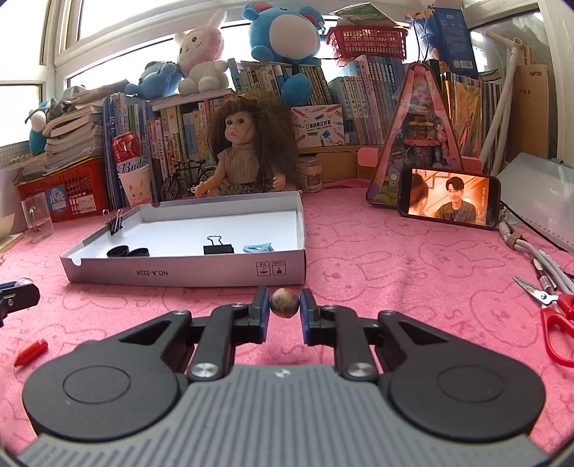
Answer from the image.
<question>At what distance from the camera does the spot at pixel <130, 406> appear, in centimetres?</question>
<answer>3.9 centimetres.</answer>
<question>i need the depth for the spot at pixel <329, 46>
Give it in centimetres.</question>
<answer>62.6 centimetres.</answer>
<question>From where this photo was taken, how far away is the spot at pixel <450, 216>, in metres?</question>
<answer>0.351 metres.</answer>
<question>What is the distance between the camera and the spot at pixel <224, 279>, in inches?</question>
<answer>9.7 inches.</answer>
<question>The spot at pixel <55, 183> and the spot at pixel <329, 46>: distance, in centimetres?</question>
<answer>88.0 centimetres.</answer>
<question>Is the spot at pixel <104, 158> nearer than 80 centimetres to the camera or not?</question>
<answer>Yes.</answer>
